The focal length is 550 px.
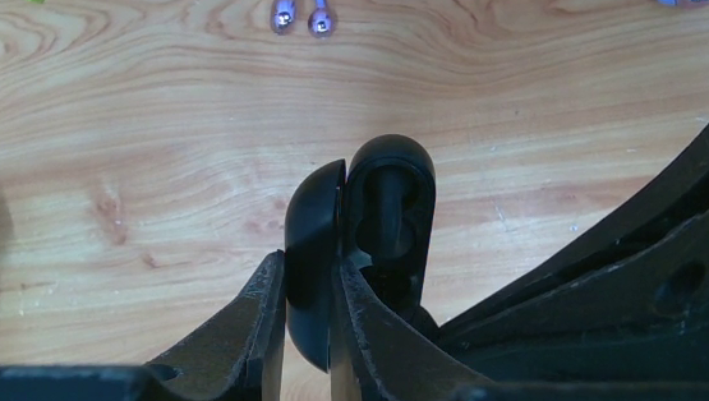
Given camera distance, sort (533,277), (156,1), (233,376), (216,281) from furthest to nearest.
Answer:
(216,281) → (156,1) → (533,277) → (233,376)

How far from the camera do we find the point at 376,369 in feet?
0.253

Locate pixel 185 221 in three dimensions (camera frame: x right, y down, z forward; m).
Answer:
(-0.089, 0.011, 0.284)

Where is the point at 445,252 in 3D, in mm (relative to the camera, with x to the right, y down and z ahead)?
(45, 26, 284)

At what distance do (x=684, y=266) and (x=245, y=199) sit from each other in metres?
0.224

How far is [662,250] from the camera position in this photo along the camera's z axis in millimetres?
88

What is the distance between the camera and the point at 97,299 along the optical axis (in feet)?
0.966

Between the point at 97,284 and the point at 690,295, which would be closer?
the point at 690,295

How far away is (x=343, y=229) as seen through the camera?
0.141m

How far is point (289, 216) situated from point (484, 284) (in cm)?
17.6

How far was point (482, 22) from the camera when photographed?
10.23 inches

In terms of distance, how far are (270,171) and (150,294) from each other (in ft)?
0.316

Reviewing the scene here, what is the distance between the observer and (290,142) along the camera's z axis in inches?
10.77

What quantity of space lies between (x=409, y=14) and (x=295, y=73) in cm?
6.0

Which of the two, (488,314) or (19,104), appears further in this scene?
(19,104)

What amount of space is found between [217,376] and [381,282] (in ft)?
0.269

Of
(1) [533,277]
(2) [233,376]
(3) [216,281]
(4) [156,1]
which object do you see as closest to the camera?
(2) [233,376]

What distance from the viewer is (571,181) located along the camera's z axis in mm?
275

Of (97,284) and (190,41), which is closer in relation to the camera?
(190,41)

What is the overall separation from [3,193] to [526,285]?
27.8 centimetres

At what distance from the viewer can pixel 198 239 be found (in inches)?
11.24

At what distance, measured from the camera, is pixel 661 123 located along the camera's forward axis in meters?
0.268

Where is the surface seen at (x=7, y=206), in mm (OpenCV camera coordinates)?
(-188, 3, 284)
